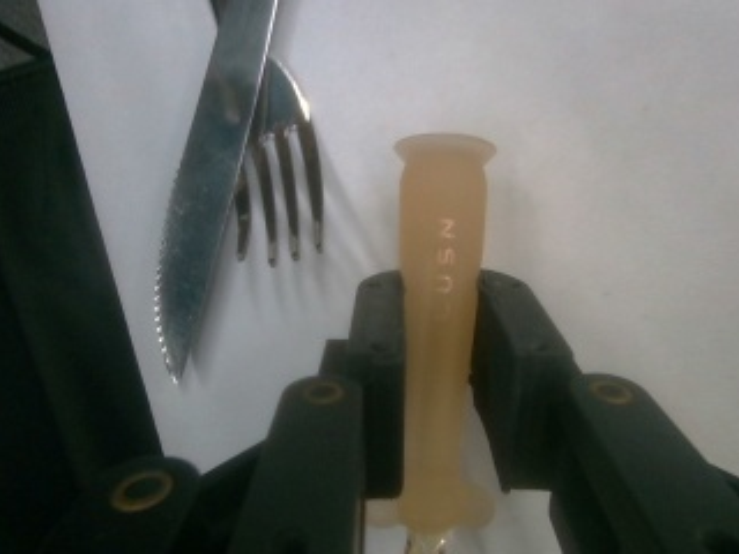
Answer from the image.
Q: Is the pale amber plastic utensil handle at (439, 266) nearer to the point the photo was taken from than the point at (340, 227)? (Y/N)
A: Y
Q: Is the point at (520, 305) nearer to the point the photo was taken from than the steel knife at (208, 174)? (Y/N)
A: Y
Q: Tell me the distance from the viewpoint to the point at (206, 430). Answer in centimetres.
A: approximately 12.7cm
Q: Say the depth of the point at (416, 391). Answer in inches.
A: approximately 3.3in
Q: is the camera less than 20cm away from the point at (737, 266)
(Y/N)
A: Y
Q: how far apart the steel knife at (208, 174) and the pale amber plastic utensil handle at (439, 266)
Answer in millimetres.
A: approximately 72mm
